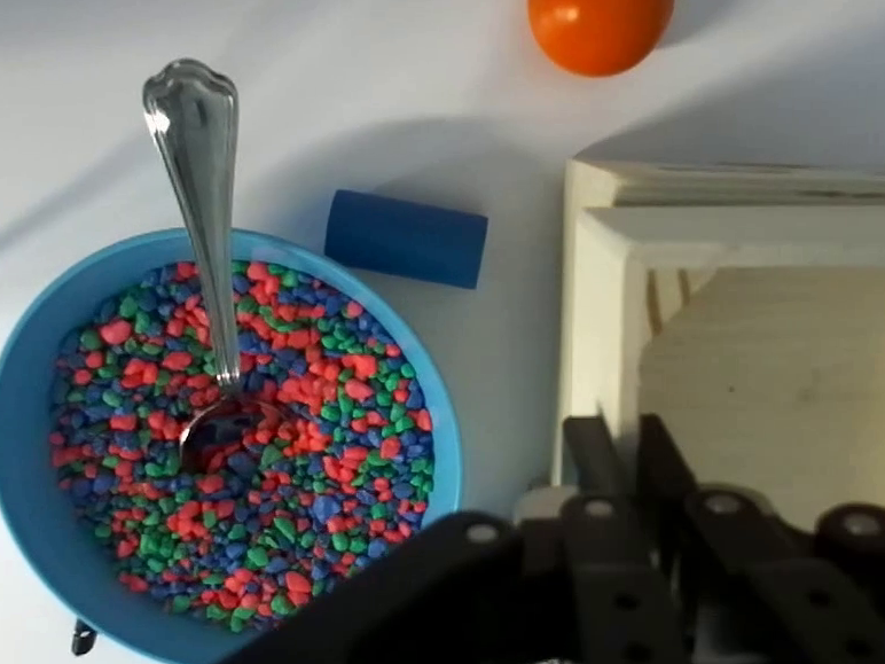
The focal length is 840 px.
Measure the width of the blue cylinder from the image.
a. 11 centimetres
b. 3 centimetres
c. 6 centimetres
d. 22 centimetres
b
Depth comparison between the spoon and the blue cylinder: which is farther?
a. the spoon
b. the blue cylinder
b
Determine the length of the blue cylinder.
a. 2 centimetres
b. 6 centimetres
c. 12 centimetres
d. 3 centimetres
b
